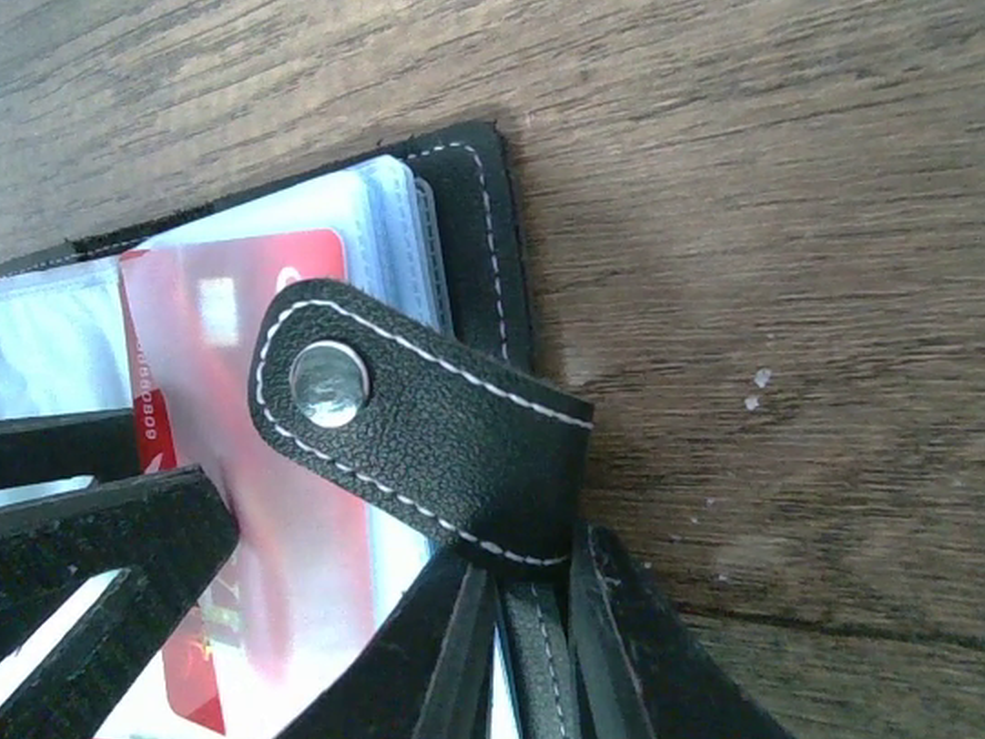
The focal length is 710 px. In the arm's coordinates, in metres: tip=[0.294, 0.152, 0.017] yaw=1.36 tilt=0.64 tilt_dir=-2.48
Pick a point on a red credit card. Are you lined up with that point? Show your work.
Red credit card: pixel (241, 656)
Going straight down, the gripper lands at: (530, 571)
Error right in the image ≈ -0.052 m
Error up in the image ≈ -0.024 m
Image right, in the arm's axes = (cos(yaw), sin(yaw)) = (cos(1.36), sin(1.36)) = (0.209, 0.978)
Image up, in the arm's axes = (-sin(yaw), cos(yaw)) = (-0.978, 0.209)
Move = error right × image right + error up × image up = -0.052 × (0.209, 0.978) + (-0.024) × (-0.978, 0.209) = (0.013, -0.056) m
Target = tip + move = (0.294, 0.152) + (0.013, -0.056) = (0.307, 0.096) m
Length of the move = √(0.013² + (-0.056)²) = 0.057 m
Lined up (within 0.02 m)? 0.057 ≥ 0.02, so no
